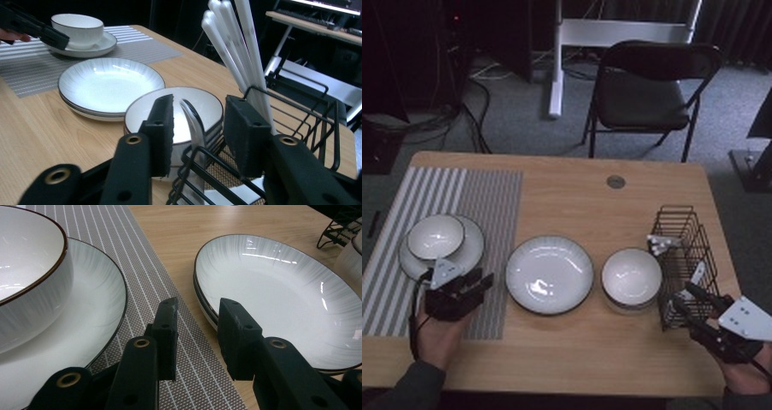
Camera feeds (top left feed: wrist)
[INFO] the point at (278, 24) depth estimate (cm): 166.1
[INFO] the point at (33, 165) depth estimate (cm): 22.3
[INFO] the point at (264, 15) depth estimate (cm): 155.9
